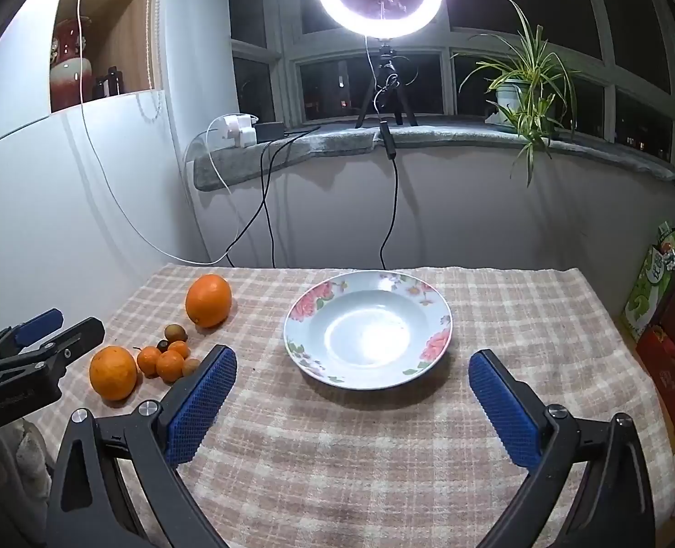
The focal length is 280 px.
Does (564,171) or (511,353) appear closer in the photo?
(511,353)

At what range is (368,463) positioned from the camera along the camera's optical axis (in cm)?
18.5

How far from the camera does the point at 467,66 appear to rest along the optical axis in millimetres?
847

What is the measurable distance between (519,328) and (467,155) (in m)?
0.319

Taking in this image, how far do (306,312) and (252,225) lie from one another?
37.3 cm

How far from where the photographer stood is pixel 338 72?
3.378ft

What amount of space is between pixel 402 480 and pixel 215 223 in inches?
25.69

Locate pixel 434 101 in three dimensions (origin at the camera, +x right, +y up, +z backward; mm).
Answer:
(417, 754, -1006)

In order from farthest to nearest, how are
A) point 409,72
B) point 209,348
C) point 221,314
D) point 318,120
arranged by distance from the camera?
1. point 318,120
2. point 409,72
3. point 221,314
4. point 209,348

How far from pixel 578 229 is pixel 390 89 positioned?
0.496 meters

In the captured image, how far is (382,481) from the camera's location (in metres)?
0.171

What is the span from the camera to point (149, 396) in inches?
10.02

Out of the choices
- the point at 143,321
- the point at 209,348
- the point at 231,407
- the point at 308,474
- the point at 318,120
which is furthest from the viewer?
the point at 318,120

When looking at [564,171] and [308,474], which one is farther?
[564,171]

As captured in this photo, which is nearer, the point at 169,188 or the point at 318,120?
the point at 169,188

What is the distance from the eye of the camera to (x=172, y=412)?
6.5cm

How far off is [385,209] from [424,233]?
9.2 centimetres

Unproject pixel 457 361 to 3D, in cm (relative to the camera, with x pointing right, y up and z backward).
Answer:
(12.2, -9.0, -26.0)

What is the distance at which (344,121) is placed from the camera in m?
1.133

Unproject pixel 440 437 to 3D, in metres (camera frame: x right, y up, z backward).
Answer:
(0.084, -0.138, -0.195)

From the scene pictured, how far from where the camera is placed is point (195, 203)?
62.2cm

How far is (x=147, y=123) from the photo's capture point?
17.45 inches

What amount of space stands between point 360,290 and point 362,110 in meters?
0.406
